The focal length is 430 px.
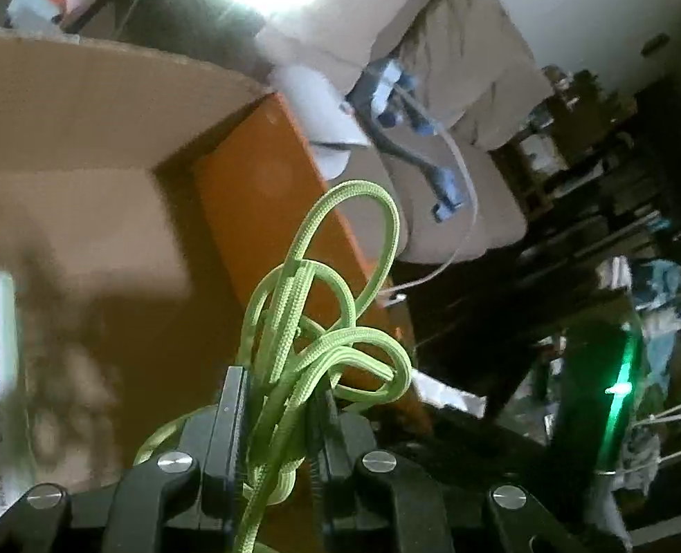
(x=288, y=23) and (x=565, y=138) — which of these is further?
(x=565, y=138)

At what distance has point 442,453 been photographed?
7.40 inches

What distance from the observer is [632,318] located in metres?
1.55

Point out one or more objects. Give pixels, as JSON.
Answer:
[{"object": "tangled green braided cable", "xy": [313, 366]}]

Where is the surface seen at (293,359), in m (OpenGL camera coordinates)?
(-0.013, -0.023, -0.115)

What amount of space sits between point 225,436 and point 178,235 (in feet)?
0.64

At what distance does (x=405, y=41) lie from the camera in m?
1.12

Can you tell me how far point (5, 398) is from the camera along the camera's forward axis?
0.297 feet

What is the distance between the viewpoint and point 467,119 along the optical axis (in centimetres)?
162.0

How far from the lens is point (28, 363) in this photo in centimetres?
15.7

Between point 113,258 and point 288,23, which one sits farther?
point 288,23

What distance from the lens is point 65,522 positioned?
2.20 inches

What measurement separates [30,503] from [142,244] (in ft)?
0.65

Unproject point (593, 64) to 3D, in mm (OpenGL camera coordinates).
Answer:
(1833, 1438, -2347)

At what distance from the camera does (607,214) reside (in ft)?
11.83

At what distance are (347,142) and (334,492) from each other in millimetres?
667

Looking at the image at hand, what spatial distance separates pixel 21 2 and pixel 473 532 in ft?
2.16

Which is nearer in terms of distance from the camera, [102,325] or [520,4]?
[102,325]
